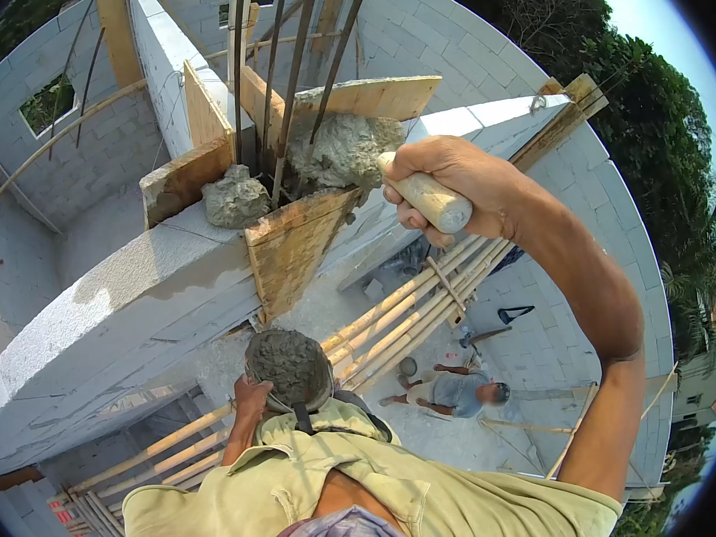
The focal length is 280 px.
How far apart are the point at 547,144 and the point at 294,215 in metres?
2.37

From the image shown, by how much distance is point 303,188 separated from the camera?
1.196 feet

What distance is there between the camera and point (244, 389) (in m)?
0.50

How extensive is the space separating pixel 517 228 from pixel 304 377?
27.60 inches

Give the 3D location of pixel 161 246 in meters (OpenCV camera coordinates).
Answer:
(-0.237, -0.026, 0.272)

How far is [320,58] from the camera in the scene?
304.1cm

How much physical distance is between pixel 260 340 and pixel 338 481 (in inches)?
19.78

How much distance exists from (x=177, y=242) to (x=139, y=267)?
0.199 ft

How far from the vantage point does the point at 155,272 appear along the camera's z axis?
263mm

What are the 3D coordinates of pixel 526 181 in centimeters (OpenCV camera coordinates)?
(12.3, -6.2, 16.5)

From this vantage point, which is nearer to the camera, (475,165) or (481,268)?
(475,165)

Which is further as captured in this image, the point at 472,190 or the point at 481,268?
the point at 481,268

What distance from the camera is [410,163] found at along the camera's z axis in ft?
0.66

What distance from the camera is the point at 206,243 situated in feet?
0.97

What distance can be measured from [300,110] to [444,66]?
2.64m

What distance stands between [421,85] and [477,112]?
11.58 inches

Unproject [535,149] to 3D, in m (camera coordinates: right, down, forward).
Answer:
(1.506, -0.982, 1.797)

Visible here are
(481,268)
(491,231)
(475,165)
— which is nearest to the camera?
(475,165)

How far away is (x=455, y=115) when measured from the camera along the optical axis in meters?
0.54

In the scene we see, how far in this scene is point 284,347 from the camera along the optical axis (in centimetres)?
71.1

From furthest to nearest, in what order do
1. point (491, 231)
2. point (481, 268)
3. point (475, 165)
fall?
point (481, 268) > point (491, 231) > point (475, 165)

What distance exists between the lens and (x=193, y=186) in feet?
0.93
